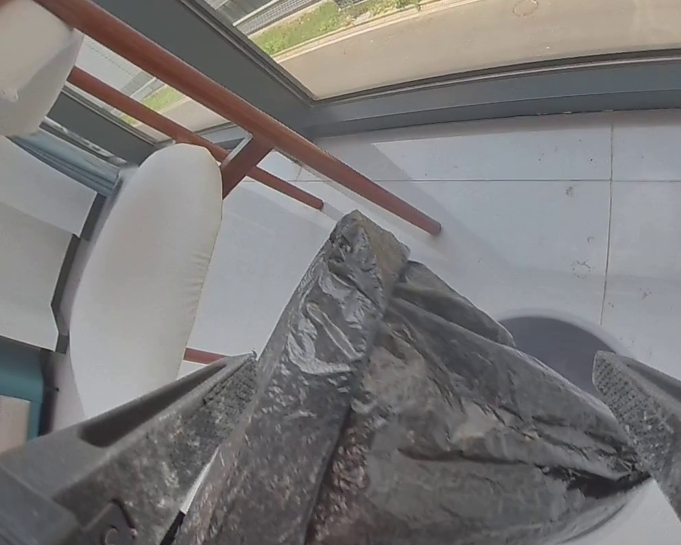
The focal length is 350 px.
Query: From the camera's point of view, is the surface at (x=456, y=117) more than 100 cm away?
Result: No.
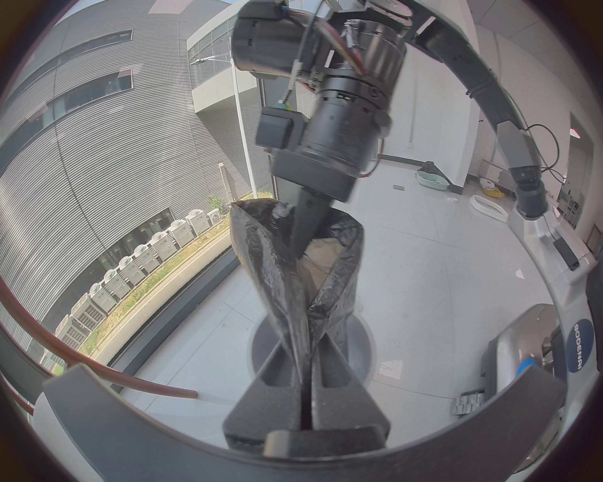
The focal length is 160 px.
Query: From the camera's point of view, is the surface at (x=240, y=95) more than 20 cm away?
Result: Yes.
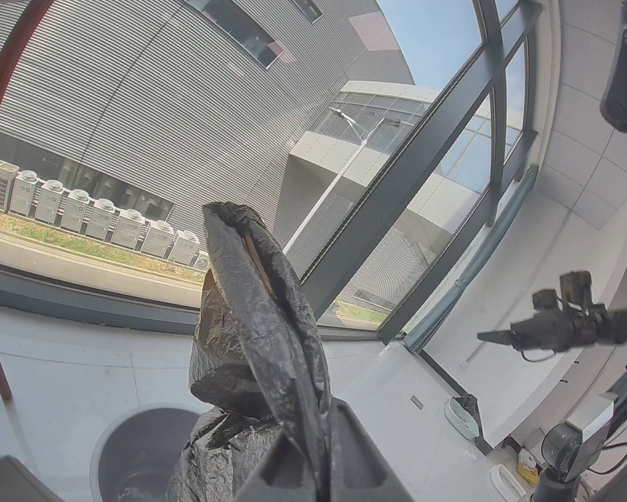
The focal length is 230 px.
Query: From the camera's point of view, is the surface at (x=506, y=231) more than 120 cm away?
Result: Yes.
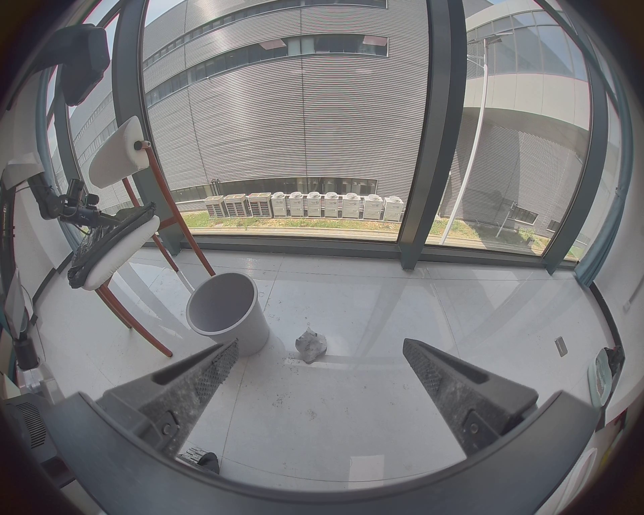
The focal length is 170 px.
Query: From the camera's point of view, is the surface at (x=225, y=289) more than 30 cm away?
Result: Yes.
